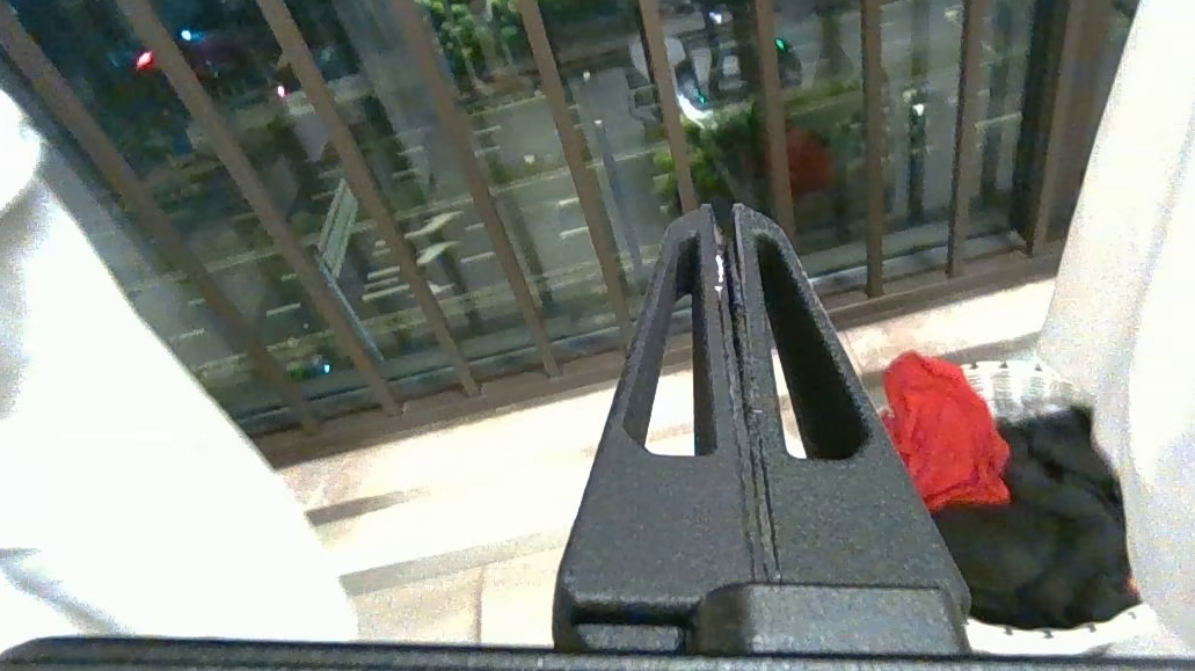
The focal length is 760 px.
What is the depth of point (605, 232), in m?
1.02
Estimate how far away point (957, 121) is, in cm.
101.2
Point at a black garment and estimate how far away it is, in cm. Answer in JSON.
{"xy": [1037, 547], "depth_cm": 83.8}
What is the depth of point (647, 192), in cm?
100.4
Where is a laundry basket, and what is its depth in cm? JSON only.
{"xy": [1021, 391], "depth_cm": 96.3}
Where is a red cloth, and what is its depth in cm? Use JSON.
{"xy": [939, 420], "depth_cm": 84.8}
